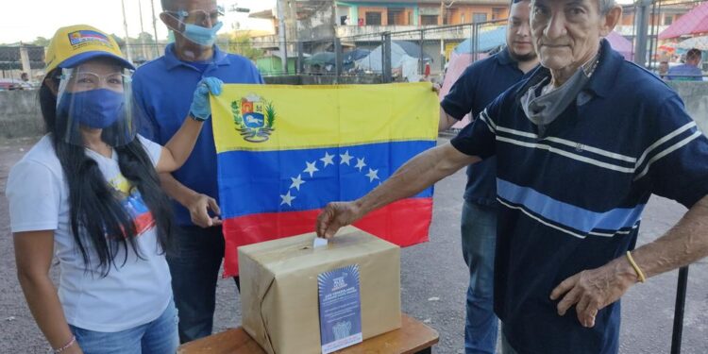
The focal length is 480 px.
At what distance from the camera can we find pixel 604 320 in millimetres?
1418

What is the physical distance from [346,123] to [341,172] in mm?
268

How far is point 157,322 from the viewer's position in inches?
69.8

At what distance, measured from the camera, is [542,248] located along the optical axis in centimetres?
145

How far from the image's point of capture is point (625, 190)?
4.29ft

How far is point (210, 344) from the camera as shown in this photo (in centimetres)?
164

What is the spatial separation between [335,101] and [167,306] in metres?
1.30

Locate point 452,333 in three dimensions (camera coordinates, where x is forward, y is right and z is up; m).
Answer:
(3.24, 0.66, -1.05)

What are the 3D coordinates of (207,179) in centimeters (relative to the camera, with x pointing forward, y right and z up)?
(230, -70, -1)

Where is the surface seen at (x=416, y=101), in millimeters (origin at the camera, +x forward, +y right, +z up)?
(2783, 362, 435)

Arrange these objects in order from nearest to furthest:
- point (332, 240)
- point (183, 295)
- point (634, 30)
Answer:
point (332, 240), point (183, 295), point (634, 30)

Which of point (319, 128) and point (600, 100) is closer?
point (600, 100)

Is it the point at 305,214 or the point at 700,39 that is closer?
the point at 305,214

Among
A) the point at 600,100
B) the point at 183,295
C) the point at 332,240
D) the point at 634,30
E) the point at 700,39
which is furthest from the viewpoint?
the point at 700,39

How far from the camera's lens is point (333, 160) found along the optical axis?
2605 mm

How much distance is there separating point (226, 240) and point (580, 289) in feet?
5.19

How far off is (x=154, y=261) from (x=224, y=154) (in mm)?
703

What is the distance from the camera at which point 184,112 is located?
2.19m

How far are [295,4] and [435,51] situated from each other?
25.5 ft

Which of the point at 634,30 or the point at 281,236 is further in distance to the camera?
the point at 634,30

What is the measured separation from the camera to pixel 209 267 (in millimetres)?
2332

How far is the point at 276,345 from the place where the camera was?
58.9 inches

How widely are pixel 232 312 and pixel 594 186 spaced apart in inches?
116
